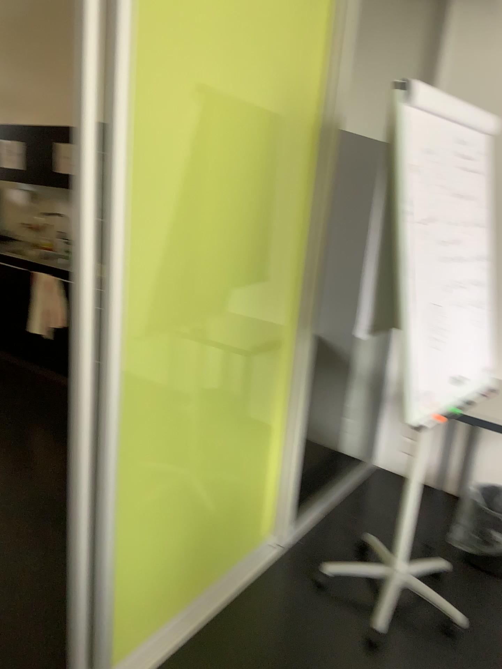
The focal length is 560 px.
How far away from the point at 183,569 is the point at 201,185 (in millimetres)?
1374

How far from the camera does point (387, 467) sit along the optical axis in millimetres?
3361

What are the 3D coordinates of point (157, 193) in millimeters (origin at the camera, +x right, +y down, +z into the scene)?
(-247, -355, 1478)

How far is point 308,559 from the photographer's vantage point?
2477mm

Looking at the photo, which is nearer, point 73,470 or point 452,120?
point 73,470

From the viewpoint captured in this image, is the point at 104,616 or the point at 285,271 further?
the point at 285,271

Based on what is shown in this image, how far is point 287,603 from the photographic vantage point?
7.24ft

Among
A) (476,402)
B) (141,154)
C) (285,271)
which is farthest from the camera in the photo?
(476,402)

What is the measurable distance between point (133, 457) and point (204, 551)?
71cm

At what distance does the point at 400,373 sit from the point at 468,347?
1144mm

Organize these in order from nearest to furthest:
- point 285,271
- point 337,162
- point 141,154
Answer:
1. point 141,154
2. point 285,271
3. point 337,162

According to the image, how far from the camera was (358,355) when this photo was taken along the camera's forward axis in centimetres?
336

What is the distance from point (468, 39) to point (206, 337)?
214 centimetres

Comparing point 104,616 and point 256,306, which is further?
point 256,306

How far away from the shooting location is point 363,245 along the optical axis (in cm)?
313

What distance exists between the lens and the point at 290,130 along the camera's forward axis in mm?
1912

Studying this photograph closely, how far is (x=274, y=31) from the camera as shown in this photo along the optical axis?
6.07 feet

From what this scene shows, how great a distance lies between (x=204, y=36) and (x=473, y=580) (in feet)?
7.84

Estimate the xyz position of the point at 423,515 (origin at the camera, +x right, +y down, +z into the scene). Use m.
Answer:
(0.92, 0.99, 2.94)

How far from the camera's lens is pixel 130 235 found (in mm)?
1433

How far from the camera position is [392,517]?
290 centimetres

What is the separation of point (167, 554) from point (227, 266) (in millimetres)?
993

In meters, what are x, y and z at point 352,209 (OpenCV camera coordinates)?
(0.58, -0.67, 3.15)
